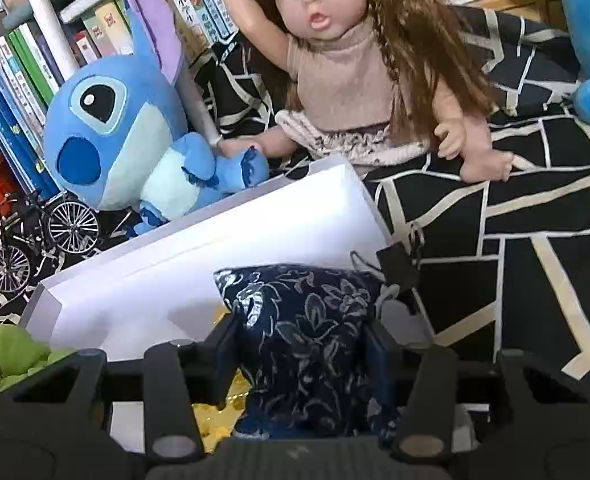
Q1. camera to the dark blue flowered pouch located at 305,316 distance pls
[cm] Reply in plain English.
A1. Around 14.5 centimeters.

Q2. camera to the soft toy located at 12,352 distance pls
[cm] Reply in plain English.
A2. Around 18.8 centimeters.

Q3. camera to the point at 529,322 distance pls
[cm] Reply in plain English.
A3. Around 18.6 centimeters.

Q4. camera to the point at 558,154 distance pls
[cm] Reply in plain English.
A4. Around 26.6 centimeters.

